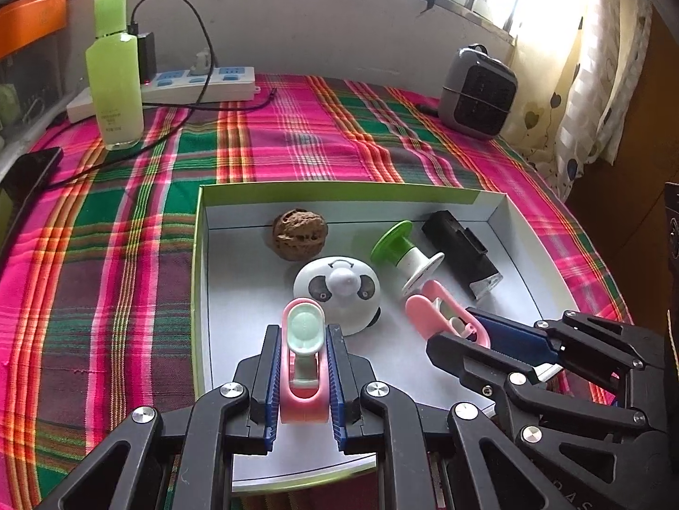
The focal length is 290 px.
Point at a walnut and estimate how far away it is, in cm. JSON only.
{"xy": [300, 234], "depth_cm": 15.2}
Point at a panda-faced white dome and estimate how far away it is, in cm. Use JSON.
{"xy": [337, 294], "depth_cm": 13.7}
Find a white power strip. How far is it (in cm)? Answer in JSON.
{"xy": [189, 87], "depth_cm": 27.4}
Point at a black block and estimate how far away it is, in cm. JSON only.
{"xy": [463, 253], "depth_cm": 16.9}
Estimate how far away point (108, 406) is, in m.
0.10
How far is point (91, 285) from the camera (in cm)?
13.9
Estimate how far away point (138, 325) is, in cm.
13.1
